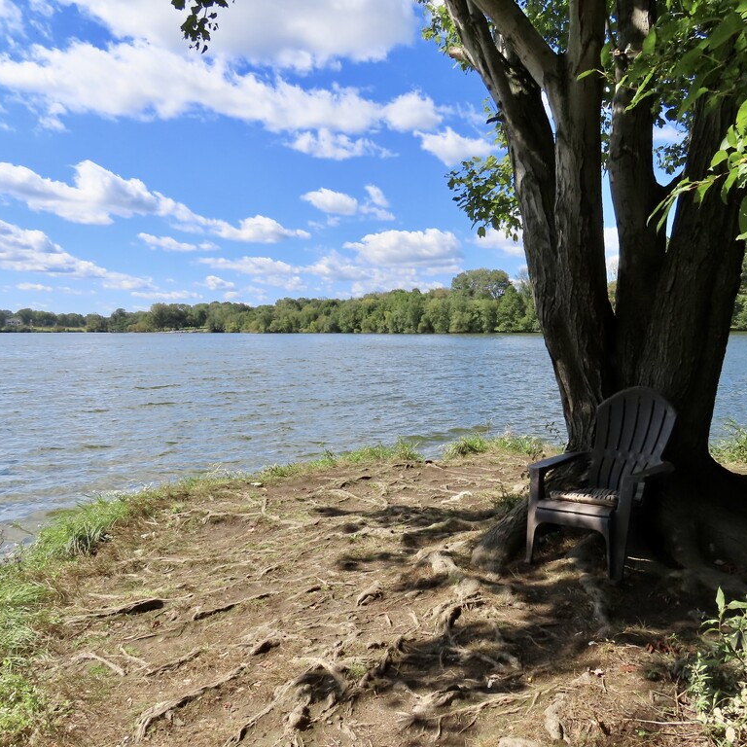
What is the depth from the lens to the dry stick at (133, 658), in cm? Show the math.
Opposite edges: (117, 646), (148, 667)
True size parallel to the image plane ≈ 21.0 cm
Size in pixels = √((148 - 117)² + (667 - 646)²) = 37 px
Focal length ≈ 590 px
Distance from the camera = focal length · true size / size in pixels = 590 · 21.0 / 37 = 334.9 cm
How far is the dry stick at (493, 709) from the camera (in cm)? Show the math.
Opposite edges: (448, 728), (529, 697)
True size parallel to the image plane ≈ 37.5 cm
Size in pixels = √((529 - 448)² + (728 - 697)²) = 87 px
Distance from the camera = focal length · true size / size in pixels = 590 · 37.5 / 87 = 254.3 cm
